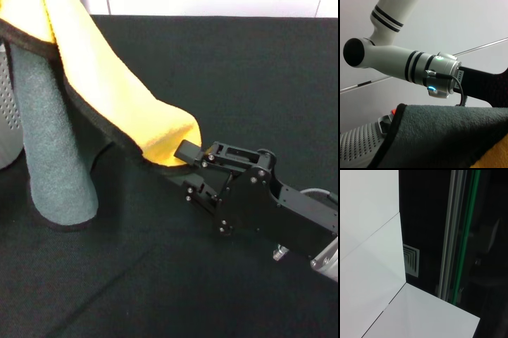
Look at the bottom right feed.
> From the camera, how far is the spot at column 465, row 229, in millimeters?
around 2509 millimeters
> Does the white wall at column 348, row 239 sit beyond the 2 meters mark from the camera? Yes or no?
no
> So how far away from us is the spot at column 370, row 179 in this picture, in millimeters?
around 728 millimeters
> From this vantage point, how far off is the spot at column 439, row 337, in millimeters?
around 1021 millimeters
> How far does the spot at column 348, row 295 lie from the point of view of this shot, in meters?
around 0.807 meters
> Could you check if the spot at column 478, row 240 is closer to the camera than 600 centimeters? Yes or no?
yes
